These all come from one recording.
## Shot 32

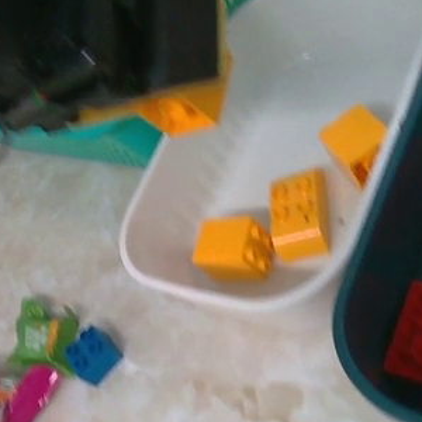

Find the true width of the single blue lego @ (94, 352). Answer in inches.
About 1.5in
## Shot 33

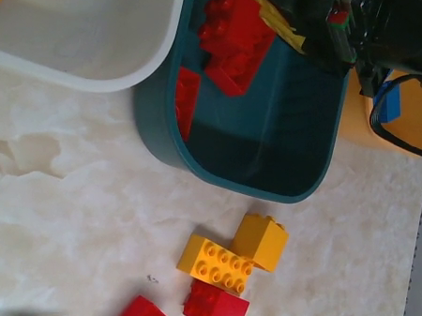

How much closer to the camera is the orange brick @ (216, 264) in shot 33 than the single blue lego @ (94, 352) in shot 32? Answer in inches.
3.8in
